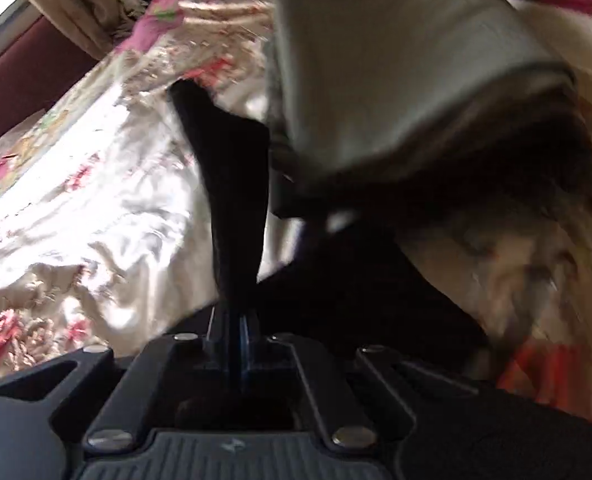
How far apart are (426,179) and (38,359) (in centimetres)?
39.2

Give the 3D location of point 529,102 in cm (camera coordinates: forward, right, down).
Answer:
(17.6, 12.0, -6.6)

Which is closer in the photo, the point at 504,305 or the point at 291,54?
the point at 504,305

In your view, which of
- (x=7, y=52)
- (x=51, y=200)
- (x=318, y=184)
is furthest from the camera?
(x=7, y=52)

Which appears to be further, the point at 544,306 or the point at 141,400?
the point at 544,306

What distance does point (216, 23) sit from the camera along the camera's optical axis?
0.650 m

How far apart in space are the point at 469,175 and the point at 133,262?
0.302 meters

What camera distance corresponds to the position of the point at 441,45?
0.805ft

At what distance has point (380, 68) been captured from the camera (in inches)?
10.52

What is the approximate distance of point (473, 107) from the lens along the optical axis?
7.50 inches

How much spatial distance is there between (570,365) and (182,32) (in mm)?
788

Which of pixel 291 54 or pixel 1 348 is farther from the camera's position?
pixel 1 348

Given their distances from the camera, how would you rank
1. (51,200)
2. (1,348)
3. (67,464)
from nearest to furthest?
1. (67,464)
2. (1,348)
3. (51,200)

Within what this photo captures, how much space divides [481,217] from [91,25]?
7.159ft

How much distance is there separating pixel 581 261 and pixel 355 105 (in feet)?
0.551

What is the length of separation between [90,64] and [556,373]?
2.238 m

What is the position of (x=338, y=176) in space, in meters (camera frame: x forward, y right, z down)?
(0.246, 0.026, -0.038)

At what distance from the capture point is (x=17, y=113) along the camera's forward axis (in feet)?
5.588

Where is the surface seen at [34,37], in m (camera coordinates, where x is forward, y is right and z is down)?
(1.621, -1.303, -1.044)

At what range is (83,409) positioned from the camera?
2.51 inches

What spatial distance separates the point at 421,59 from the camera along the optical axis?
9.89 inches

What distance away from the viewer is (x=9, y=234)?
1.982 ft

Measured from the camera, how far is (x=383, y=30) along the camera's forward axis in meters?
0.286
